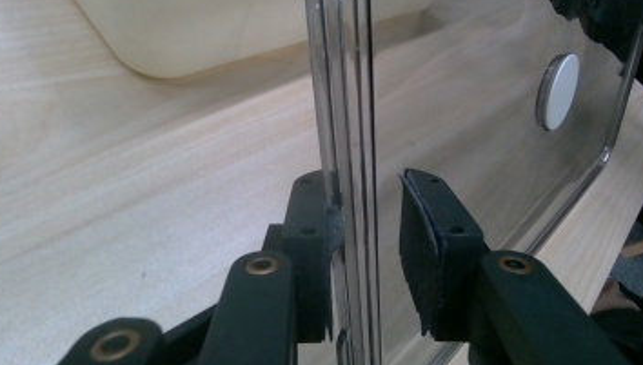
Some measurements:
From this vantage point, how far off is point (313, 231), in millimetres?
~79 millimetres
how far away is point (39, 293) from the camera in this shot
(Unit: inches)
~5.7 inches
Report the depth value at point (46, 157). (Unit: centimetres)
~16.9 centimetres
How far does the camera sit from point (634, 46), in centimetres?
~27.4 centimetres
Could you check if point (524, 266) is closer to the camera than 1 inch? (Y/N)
N
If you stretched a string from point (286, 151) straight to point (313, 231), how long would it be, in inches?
~5.6 inches
